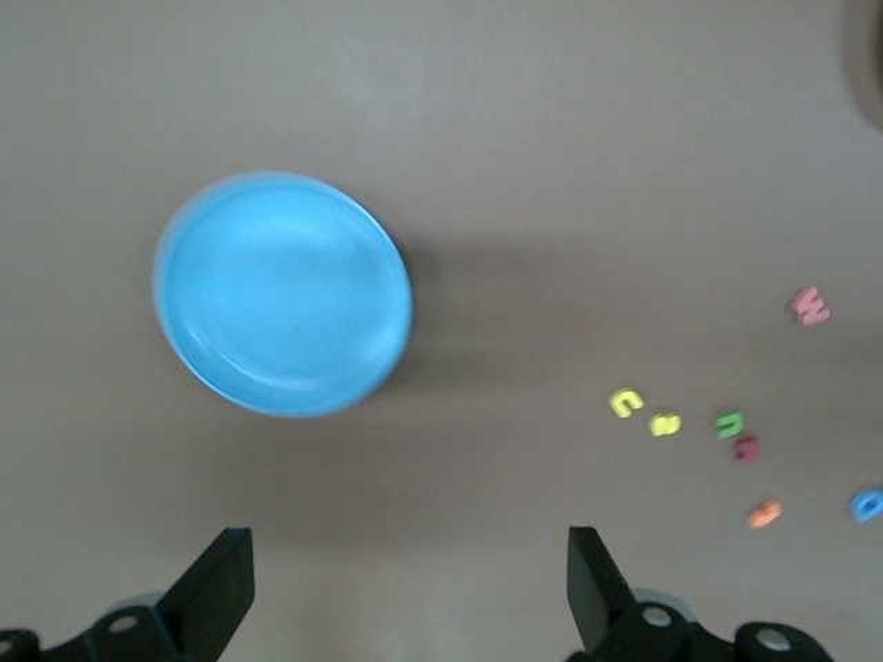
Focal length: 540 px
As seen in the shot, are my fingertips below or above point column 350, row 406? Below.
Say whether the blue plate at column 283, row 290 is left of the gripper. Yes.
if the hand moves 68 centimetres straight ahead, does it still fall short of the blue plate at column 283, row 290 No.
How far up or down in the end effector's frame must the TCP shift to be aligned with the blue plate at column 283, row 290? Up: 7.6 centimetres.
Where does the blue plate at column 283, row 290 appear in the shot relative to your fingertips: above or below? Above.
